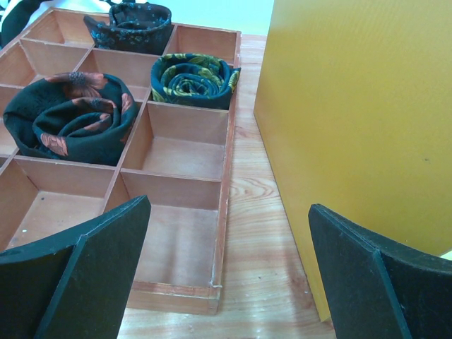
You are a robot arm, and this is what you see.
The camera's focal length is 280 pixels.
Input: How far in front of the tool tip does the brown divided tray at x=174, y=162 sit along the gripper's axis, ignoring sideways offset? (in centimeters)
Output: 10.8
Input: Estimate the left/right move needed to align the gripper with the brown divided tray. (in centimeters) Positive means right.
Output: -5.9
